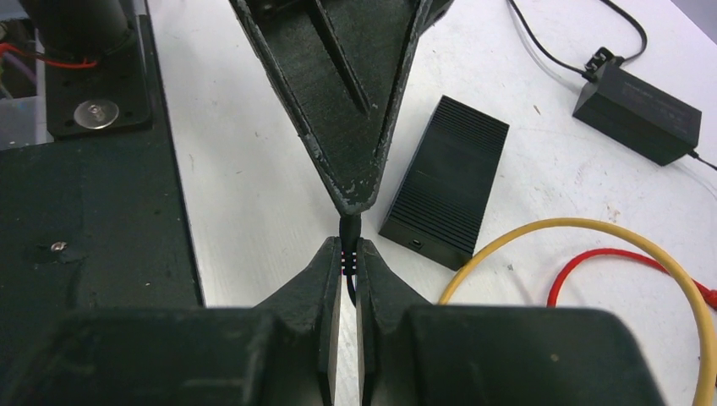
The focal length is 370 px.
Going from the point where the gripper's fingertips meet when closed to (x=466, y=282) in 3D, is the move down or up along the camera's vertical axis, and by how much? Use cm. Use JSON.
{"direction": "down", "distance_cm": 4.1}

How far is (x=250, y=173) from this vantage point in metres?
0.286

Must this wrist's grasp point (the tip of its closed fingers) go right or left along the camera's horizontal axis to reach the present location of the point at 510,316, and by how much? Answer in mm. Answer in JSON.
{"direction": "right", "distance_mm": 17}

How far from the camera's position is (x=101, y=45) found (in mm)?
292

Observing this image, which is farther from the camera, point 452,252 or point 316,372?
point 452,252

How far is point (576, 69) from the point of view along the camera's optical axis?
1.291 feet

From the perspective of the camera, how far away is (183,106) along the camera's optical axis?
12.03 inches

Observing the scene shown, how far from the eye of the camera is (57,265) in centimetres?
23.1

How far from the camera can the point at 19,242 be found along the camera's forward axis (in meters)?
0.233

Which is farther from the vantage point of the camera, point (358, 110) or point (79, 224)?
point (79, 224)

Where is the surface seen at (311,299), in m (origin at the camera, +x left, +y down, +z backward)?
(0.010, 0.022, -0.085)

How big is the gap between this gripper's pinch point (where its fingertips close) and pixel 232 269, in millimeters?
133

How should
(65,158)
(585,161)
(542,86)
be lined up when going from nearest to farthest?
(65,158), (585,161), (542,86)

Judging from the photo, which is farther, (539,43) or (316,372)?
(539,43)

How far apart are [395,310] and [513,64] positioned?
0.408 m

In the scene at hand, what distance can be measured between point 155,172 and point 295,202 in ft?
0.351

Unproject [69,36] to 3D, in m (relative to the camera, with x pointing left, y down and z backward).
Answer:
(0.218, -0.126, -0.276)

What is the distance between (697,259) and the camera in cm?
32.2

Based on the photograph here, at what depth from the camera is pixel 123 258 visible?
24.1 centimetres

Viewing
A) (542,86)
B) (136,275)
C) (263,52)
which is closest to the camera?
(263,52)

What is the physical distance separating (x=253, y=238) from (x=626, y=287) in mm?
301

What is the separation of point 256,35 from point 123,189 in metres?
0.208

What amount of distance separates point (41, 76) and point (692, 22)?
784mm

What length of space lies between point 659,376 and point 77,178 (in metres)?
0.447

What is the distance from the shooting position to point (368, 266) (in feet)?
0.362

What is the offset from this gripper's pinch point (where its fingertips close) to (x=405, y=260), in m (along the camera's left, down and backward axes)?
(-0.040, 0.025, -0.126)

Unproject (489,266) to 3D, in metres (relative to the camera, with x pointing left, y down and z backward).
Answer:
(-0.104, 0.050, -0.284)
